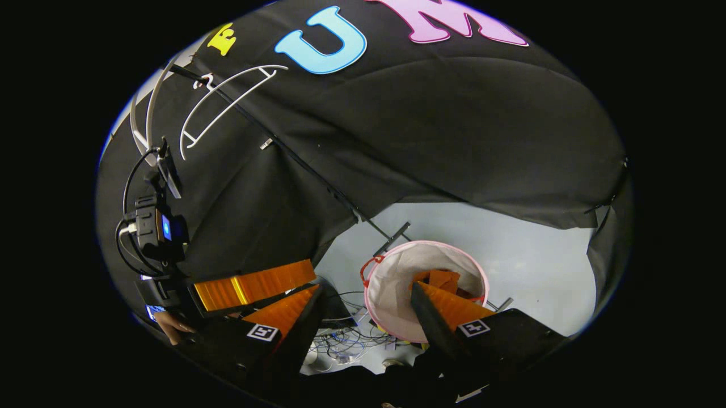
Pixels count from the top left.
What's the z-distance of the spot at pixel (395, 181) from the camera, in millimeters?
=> The depth is 952 millimeters.
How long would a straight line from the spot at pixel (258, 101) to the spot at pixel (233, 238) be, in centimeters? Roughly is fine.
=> That's roughly 74 centimeters.
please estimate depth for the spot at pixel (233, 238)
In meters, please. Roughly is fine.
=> Roughly 0.67 meters from the viewpoint.
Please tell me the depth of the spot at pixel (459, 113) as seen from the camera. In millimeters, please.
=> Estimated at 429 millimeters.
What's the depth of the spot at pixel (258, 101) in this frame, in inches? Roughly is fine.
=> Its depth is about 24 inches.
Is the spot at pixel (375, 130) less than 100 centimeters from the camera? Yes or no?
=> yes
